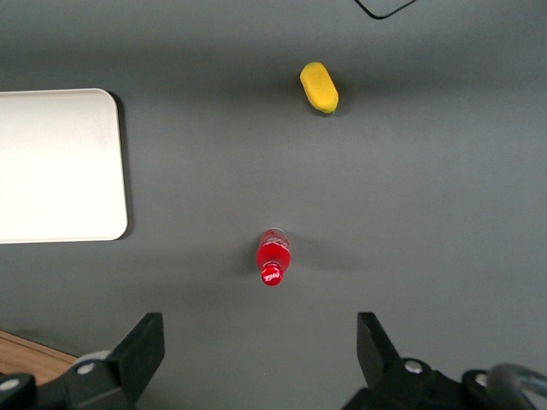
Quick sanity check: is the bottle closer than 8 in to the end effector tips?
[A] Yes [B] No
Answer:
B
